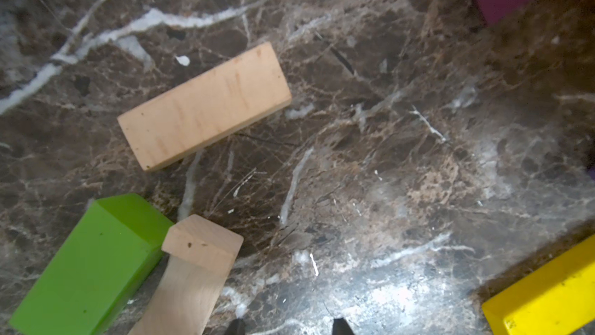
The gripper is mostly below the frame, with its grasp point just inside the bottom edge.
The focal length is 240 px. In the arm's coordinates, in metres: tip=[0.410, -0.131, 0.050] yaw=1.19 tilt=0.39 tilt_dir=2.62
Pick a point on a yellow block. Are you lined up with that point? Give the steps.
Yellow block: pixel (551, 289)
Spot straight below the gripper: (284, 286)
Gap right in the image ≈ 0.142 m
Gap up in the image ≈ 0.001 m
Image right, in the arm's axes = (cos(yaw), sin(yaw)) = (cos(1.19), sin(1.19)) = (0.372, 0.928)
Image up, in the arm's axes = (-sin(yaw), cos(yaw)) = (-0.928, 0.372)
Move = gap right × image right + gap up × image up = 0.142 × (0.372, 0.928) + 0.001 × (-0.928, 0.372) = (0.052, 0.132) m
Goal = tip + move = (0.410, -0.131) + (0.052, 0.132) = (0.462, 0.001) m
Length of the move = √(0.052² + 0.132²) = 0.142 m
Lined up (within 0.02 m)? 0.142 ≥ 0.02, so no
